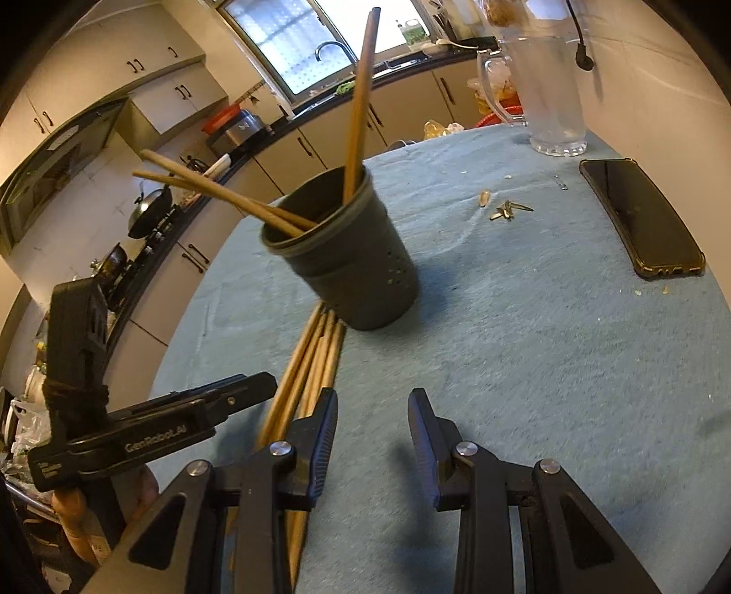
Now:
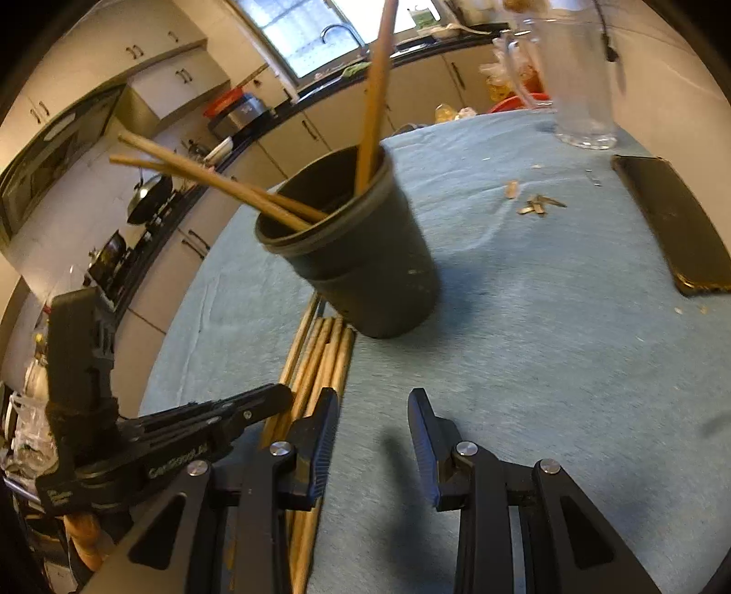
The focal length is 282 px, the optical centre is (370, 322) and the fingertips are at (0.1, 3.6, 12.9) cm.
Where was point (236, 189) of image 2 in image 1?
[242, 201]
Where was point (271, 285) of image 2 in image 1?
[271, 291]
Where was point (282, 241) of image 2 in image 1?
[282, 245]
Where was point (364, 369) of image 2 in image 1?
[352, 357]
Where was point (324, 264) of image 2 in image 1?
[317, 263]
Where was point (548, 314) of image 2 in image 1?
[513, 302]
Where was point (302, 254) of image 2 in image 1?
[299, 255]
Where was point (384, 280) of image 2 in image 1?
[366, 277]
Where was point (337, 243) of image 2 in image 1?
[327, 244]
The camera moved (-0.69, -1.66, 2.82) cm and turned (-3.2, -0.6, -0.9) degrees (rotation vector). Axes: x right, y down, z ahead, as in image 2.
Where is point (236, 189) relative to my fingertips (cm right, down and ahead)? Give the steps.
In image 1: (242, 201)
Lens distortion: too large to triangulate
Depth ≈ 12.4 cm
Right of the camera ≈ -7.1 cm
Down from the camera ≈ -7.0 cm
From the fingertips = (right, down, depth) − fingertips = (-7.1, -7.0, 12.4) − (0.1, 3.6, 12.9) = (-7.2, -10.6, -0.5) cm
Between the fingers? no
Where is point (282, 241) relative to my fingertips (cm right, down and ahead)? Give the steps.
In image 1: (282, 245)
Lens distortion: too large to triangulate
Depth ≈ 11.6 cm
Right of the camera ≈ -3.9 cm
Down from the camera ≈ -3.5 cm
From the fingertips = (right, down, depth) − fingertips = (-3.9, -3.5, 11.6) − (0.1, 3.6, 12.9) = (-4.0, -7.1, -1.3) cm
Between the fingers? no
